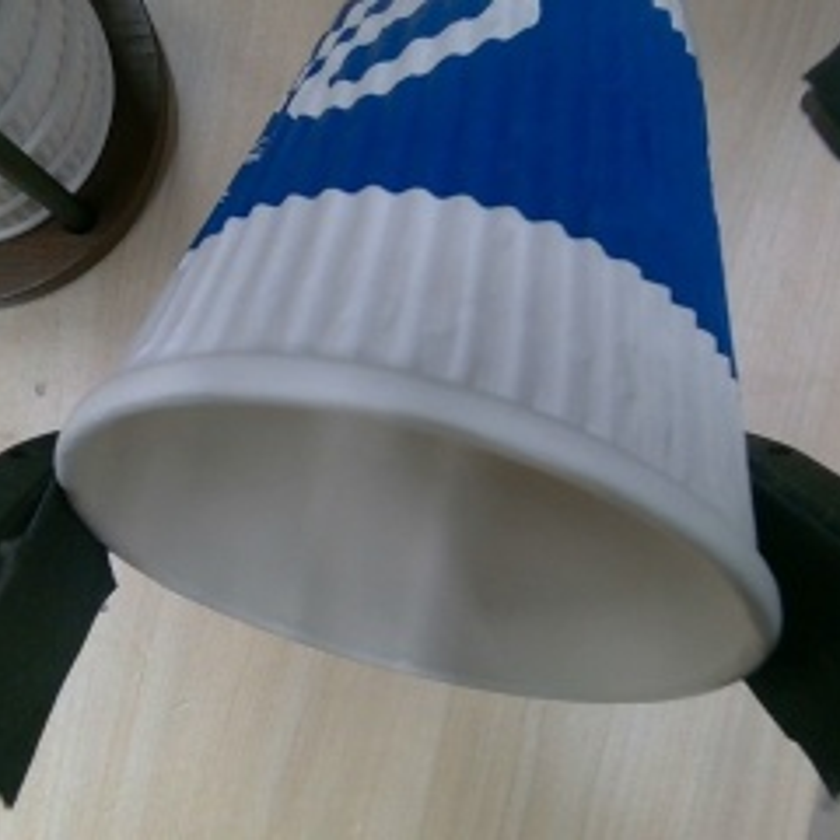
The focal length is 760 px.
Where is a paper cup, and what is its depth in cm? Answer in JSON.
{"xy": [334, 369], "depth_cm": 4.9}
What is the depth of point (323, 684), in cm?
20.4
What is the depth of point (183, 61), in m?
0.20
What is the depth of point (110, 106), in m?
0.19
